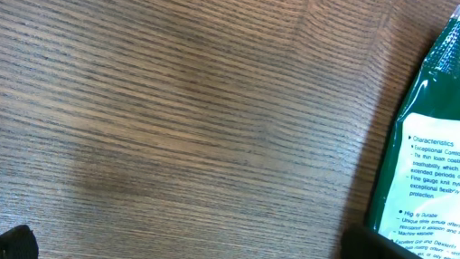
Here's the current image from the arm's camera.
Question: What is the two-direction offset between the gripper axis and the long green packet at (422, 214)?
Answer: right: 0.114 meters, then down: 0.023 meters

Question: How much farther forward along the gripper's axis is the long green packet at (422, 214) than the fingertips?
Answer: ~0.040 meters

